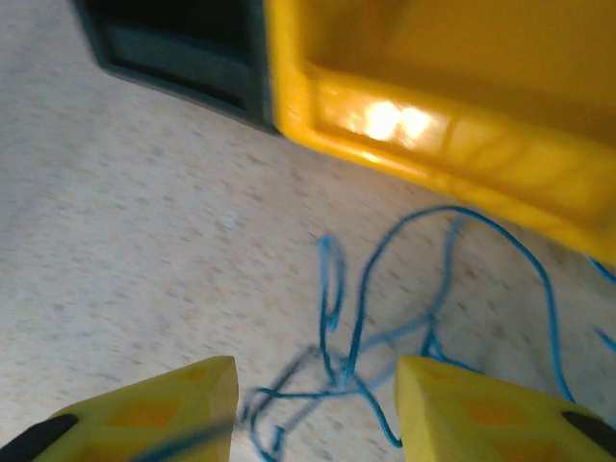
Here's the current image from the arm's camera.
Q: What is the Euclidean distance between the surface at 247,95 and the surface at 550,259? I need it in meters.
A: 0.122
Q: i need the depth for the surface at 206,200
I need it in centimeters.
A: 18.7
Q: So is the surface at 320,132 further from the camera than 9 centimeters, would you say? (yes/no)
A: Yes
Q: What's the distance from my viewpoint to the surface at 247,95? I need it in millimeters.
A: 140
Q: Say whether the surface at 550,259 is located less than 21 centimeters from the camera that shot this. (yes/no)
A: Yes
